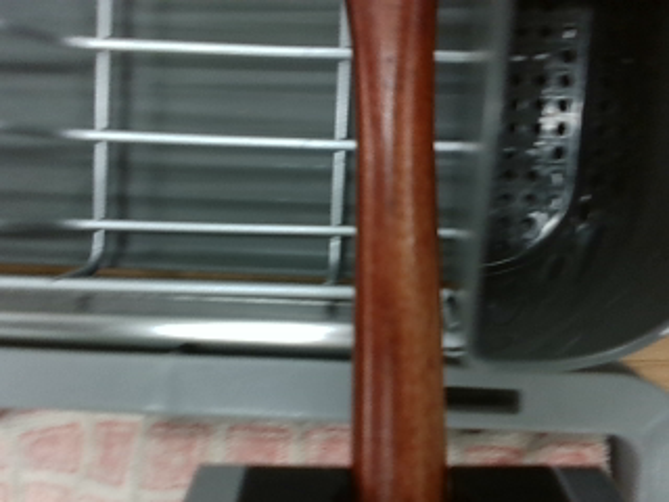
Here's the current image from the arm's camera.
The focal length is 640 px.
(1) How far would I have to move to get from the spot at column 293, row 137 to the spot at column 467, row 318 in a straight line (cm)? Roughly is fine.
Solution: 14 centimeters
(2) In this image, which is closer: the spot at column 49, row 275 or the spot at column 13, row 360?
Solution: the spot at column 13, row 360
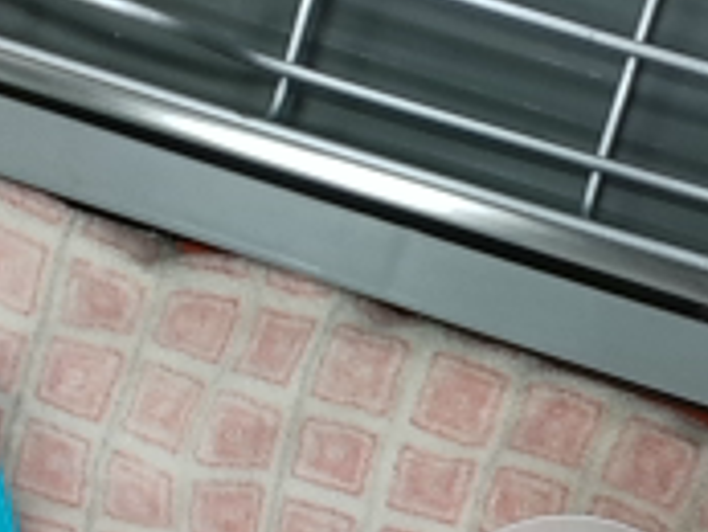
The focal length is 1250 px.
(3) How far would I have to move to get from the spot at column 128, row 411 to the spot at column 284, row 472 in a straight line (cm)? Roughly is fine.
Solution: 4 centimeters
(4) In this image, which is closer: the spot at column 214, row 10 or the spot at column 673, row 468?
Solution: the spot at column 673, row 468
